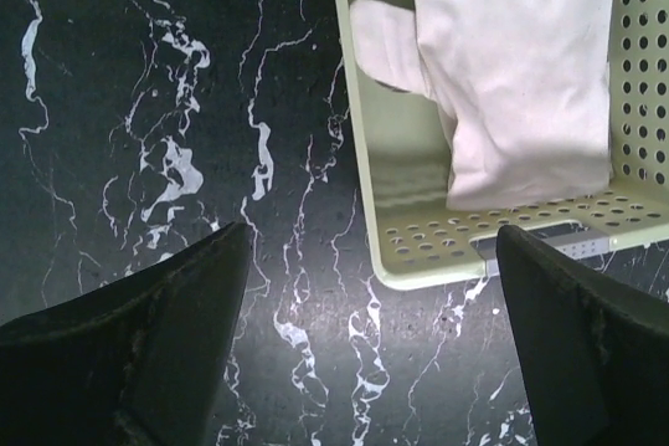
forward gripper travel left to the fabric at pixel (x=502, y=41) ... 19.1 centimeters
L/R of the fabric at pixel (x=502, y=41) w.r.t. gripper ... right
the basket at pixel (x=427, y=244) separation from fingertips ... 15.9 centimeters
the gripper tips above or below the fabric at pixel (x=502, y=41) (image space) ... below
